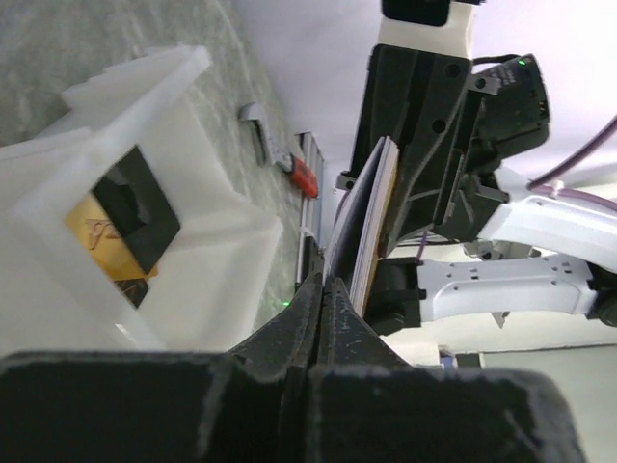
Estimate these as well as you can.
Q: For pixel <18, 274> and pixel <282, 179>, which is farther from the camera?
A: pixel <282, 179>
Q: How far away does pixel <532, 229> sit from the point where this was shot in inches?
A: 15
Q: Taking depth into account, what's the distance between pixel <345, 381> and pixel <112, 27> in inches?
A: 12
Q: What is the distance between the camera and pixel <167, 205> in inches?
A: 11
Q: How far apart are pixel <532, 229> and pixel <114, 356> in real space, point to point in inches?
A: 16
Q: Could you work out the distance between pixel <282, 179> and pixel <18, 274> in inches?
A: 16
